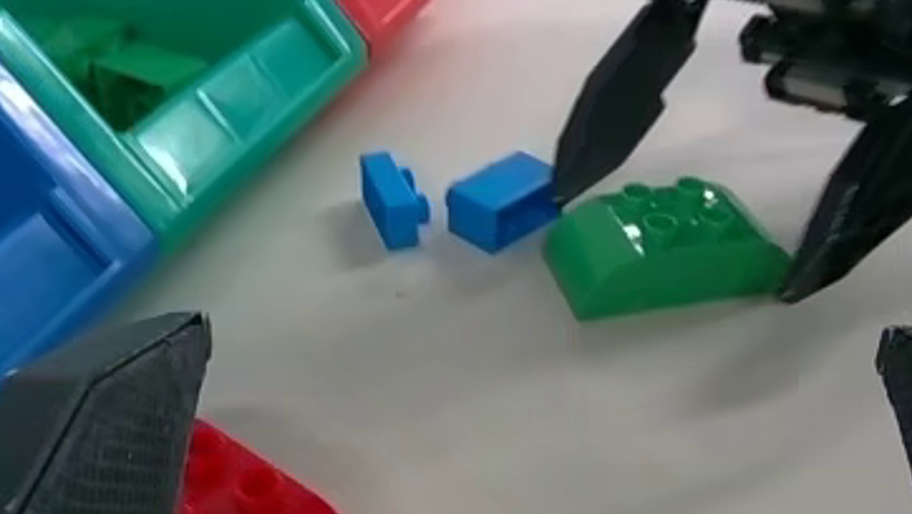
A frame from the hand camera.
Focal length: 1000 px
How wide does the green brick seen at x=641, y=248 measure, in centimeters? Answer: around 3.0 cm
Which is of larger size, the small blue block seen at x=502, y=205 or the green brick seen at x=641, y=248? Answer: the green brick
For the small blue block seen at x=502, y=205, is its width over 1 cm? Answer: yep
